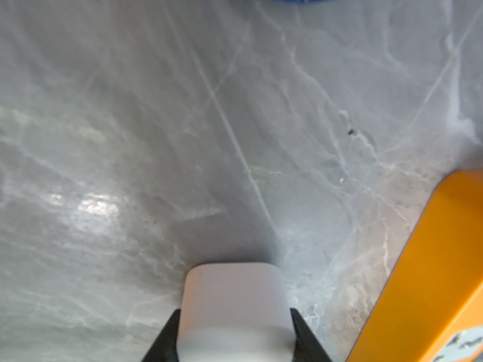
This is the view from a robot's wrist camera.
Hey, is the white strip at <232, 298> within 5.1 centimetres of your fingertips right now? (yes/no)
=> yes
